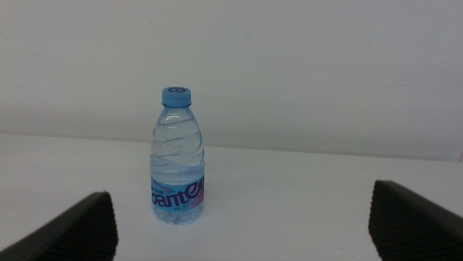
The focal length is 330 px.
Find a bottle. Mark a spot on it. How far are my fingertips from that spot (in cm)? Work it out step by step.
Where the fingertips would meet: pixel (249, 217), depth ≈ 11.9 cm
Bottle: pixel (177, 151), depth ≈ 36.2 cm
Ahead = object depth - fingertip depth = 36.2 - 11.9 = 24.3 cm
Right of the fingertips ≈ -6.6 cm
Down from the fingertips ≈ -0.8 cm
Distance = √(ahead² + right² + down²) = √(24.3² + (-6.6)² + (-0.8)²) = 25.2 cm
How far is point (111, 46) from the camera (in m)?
0.58
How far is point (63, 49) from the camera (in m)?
0.59
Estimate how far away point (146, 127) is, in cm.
65.2
